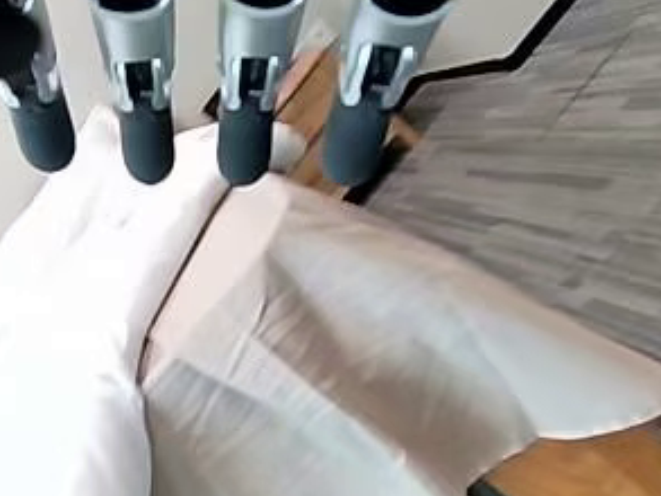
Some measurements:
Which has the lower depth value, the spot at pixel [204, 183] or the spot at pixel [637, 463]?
the spot at pixel [637, 463]

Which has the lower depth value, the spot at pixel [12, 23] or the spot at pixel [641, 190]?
the spot at pixel [12, 23]

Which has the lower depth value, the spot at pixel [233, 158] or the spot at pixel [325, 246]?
the spot at pixel [233, 158]

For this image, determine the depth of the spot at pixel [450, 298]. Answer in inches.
23.0 inches

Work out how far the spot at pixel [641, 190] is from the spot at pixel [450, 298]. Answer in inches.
27.9 inches

